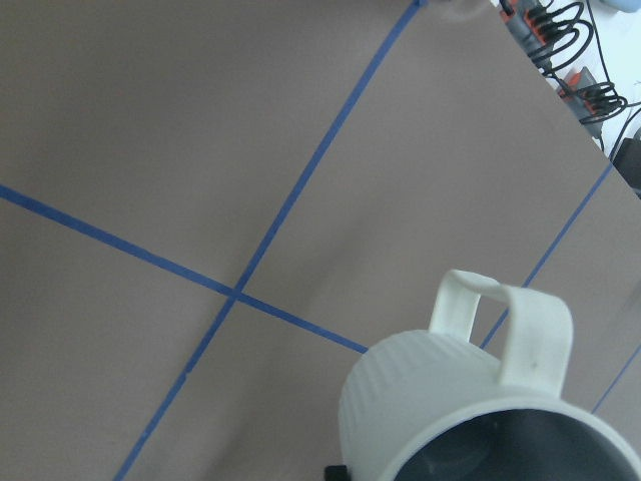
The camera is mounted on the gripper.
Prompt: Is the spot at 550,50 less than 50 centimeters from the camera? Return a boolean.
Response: false

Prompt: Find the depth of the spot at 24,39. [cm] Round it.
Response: Its depth is about 35 centimeters.

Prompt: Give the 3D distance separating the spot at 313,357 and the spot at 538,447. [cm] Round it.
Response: approx 39 centimeters

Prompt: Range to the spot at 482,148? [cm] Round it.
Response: About 56 centimeters from the camera.

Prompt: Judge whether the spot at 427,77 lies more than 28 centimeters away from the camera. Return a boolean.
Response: true

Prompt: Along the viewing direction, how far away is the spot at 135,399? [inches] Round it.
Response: The depth is 19 inches.

